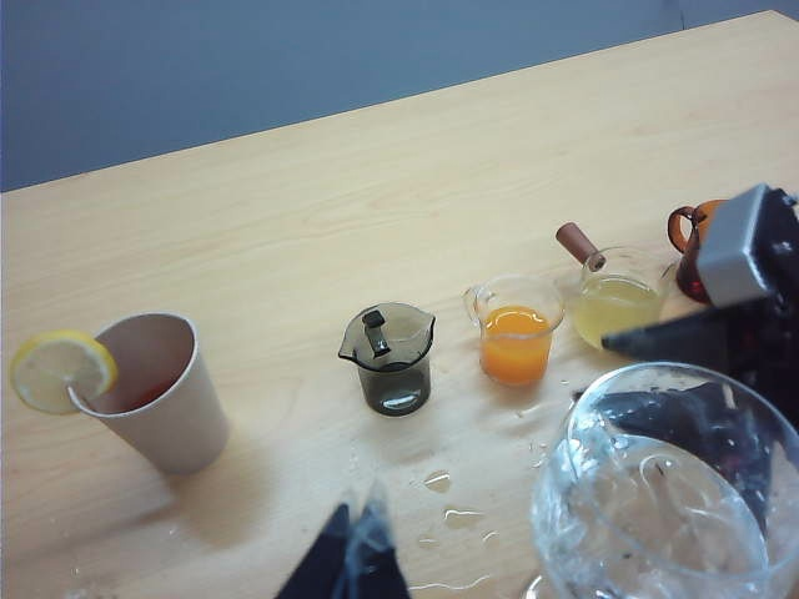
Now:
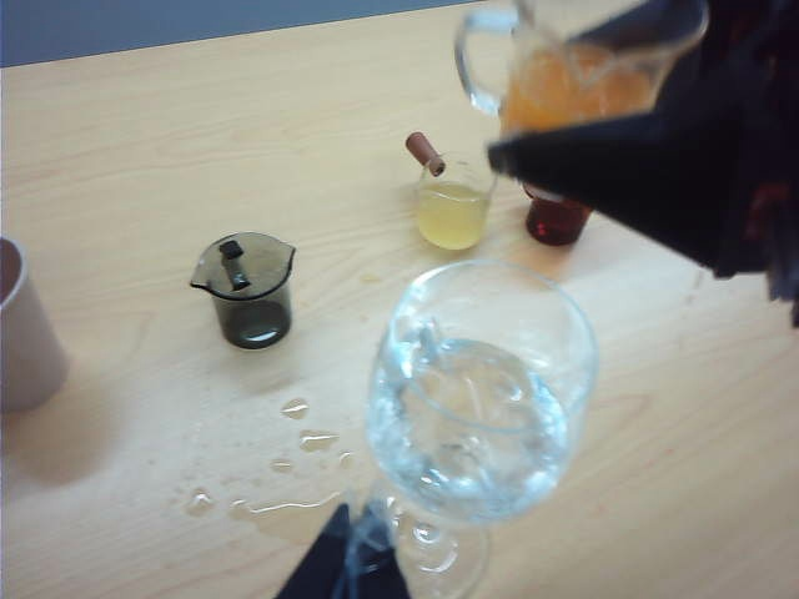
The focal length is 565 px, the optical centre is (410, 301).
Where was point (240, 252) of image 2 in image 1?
[382, 321]
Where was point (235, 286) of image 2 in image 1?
[376, 353]
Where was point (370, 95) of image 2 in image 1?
[500, 153]
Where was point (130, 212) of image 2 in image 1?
[281, 281]
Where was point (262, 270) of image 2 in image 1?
[402, 337]
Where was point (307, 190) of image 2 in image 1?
[442, 252]
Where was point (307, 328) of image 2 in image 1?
[447, 396]
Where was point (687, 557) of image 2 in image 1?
out of view
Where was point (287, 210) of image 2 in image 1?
[423, 273]
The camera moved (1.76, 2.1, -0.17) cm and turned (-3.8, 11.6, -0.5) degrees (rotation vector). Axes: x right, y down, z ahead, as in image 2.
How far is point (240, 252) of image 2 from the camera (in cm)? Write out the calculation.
Match in image 1: (382, 321)
Lens distortion: small
Corrected for the turn = (382, 321) rotated by (3.8, -11.6, 0.5) degrees = (264, 283)
Disparity in y = 283 − 252 = 31 px
Pixels from centre = 283 − 301 = -18 px
Depth = (focal length × move down − pixels from centre × move ahead) ÷ disparity = (565 × 2.1 − (-18) × (-0.17)) ÷ 31 = (1186.5 − 3.06) ÷ 31 = 1183.44 ÷ 31 = 38.2 cm
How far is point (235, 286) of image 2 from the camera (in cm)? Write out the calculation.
Match in image 1: (376, 353)
Lens distortion: small
Corrected for the turn = (376, 353) rotated by (3.8, -11.6, 0.5) degrees = (258, 316)
Disparity in y = 316 − 286 = 30 px
Pixels from centre = 316 − 301 = 15 px
Depth = (focal length × move down − pixels from centre × move ahead) ÷ disparity = (565 × 2.1 − 15 × (-0.17)) ÷ 30 = (1186.5 − (-2.55)) ÷ 30 = 1189.05 ÷ 30 = 39.6 cm
